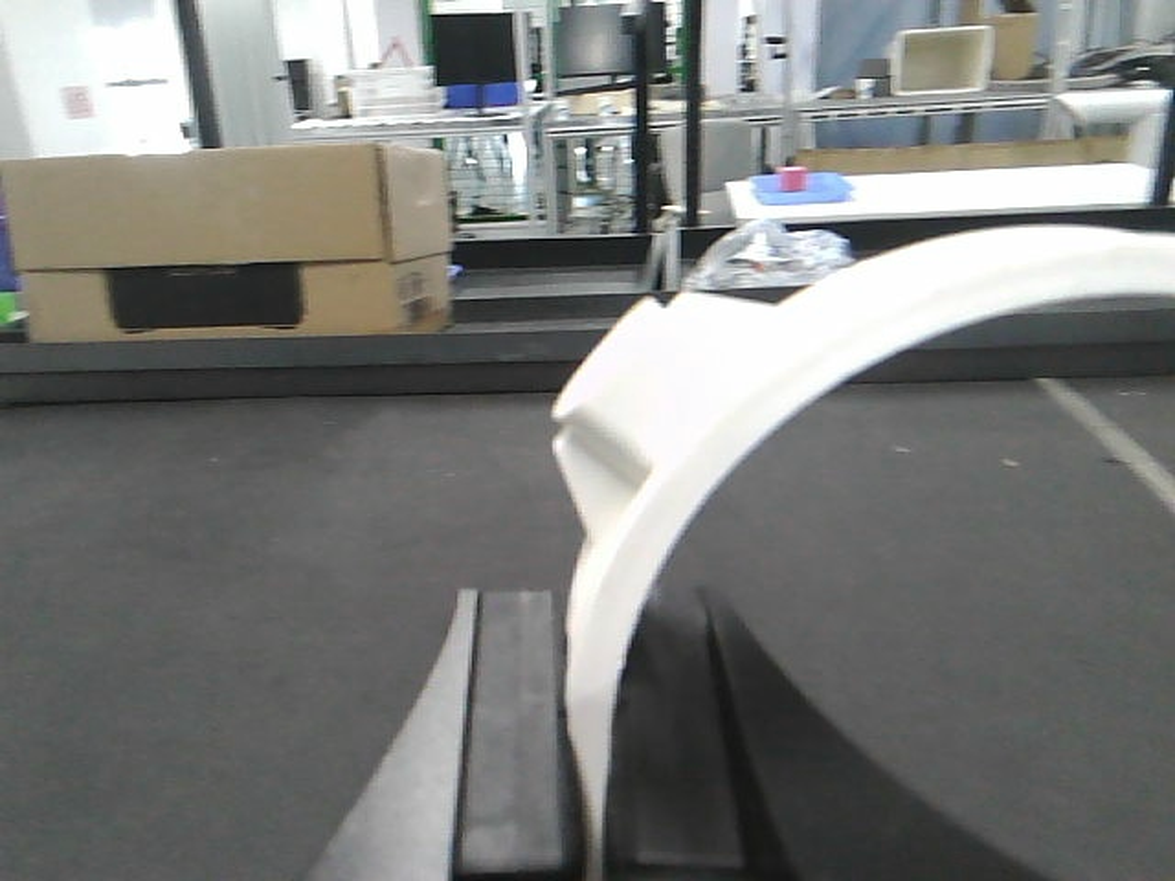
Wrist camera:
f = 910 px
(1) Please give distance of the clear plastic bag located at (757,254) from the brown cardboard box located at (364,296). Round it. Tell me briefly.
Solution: 0.84 m or so.
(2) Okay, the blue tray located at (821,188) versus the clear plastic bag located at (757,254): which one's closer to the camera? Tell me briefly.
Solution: The clear plastic bag.
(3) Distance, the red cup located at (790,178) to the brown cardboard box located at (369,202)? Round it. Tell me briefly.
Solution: Looks like 1.44 m.
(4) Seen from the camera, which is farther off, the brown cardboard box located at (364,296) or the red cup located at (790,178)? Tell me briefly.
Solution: Probably the red cup.
